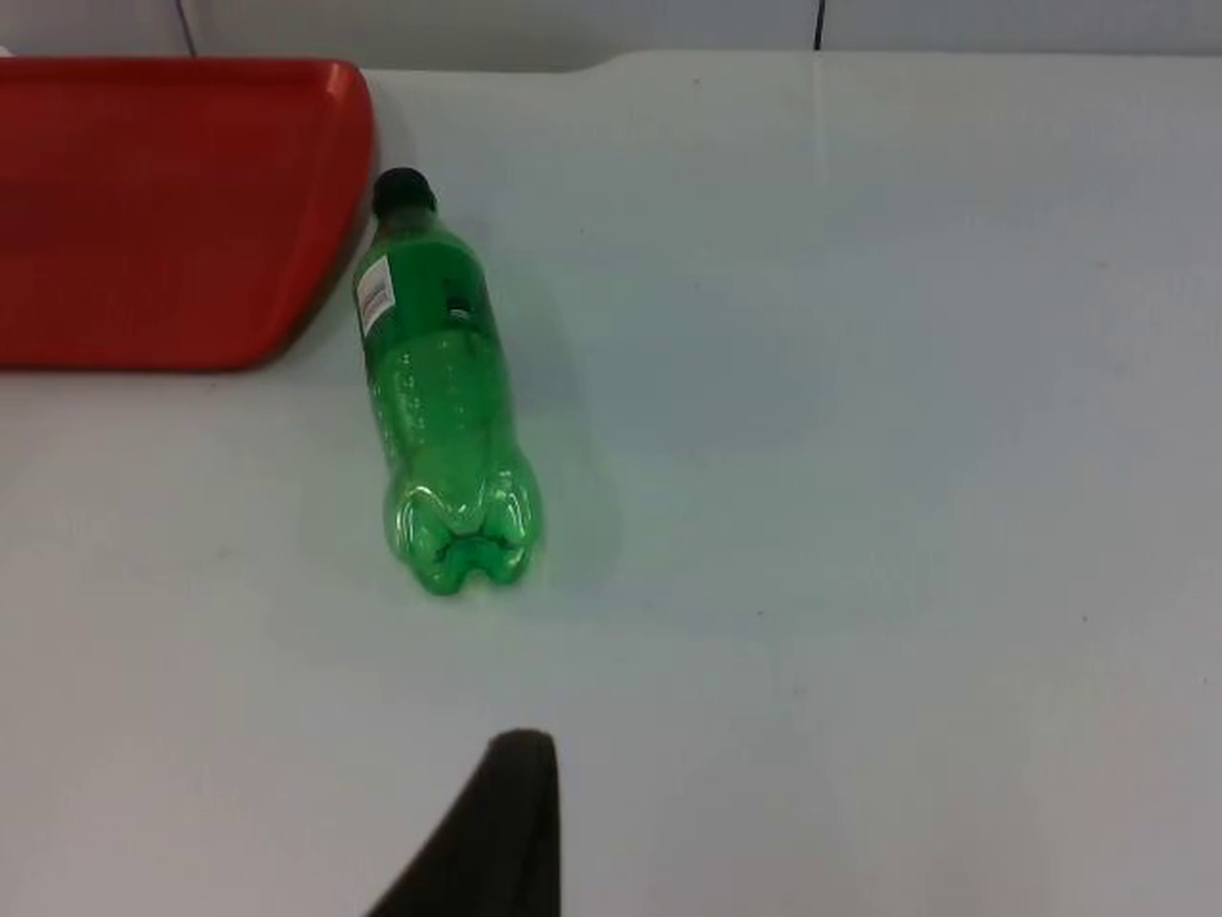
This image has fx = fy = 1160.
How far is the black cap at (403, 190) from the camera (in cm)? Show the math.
Actual span ~ 2.8 cm
Edge pixels: (372, 195), (429, 187)
Span in pixels = sqrt((429 - 372)**2 + (195 - 187)**2) = 58 px
Distance from the camera = focal length * actual span / span in pixels = 1160 * 2.8 / 58 = 56.0 cm
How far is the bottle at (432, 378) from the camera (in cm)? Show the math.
Actual span ~ 5.7 cm
Edge pixels: (372, 387), (506, 369)
Span in pixels = sqrt((506 - 372)**2 + (387 - 369)**2) = 135 px
Distance from the camera = focal length * actual span / span in pixels = 1160 * 5.7 / 135 = 49.0 cm
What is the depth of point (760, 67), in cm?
72.2
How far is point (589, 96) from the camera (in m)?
0.705
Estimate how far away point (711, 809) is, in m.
0.415
